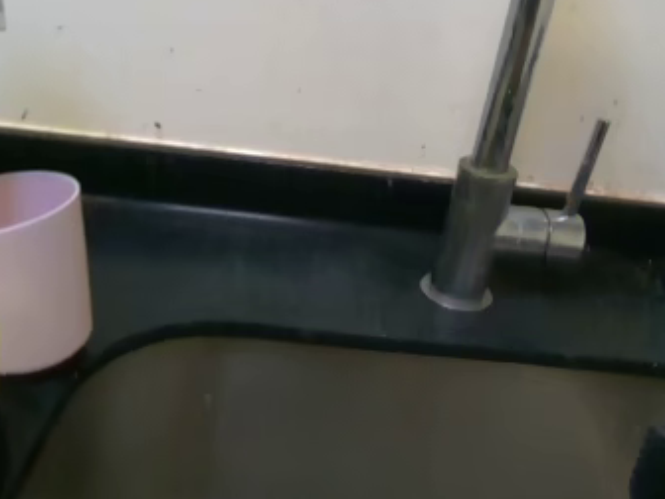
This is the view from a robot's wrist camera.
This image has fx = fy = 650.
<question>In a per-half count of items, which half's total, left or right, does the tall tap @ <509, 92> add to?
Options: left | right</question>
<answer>right</answer>
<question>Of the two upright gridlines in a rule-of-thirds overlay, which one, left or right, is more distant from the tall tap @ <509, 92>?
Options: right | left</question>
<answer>left</answer>
